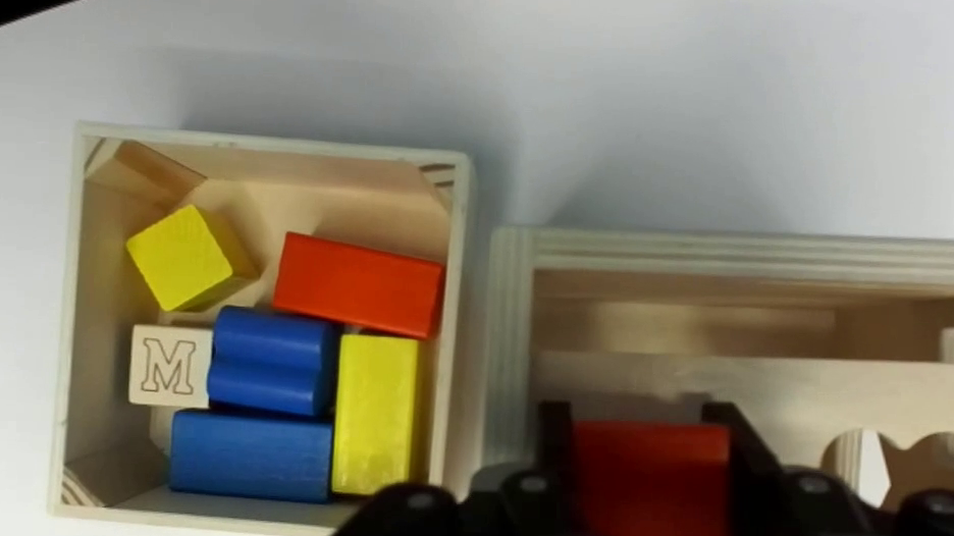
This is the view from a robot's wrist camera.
| object width the letter block at pixel (170,366) (inches) | 1.2 |
| far object the orange cube at pixel (651,501) vs the red block at pixel (359,284) | red block |
| the letter block at pixel (170,366) to the red block at pixel (359,284) straight line (inches) | 3.1 |
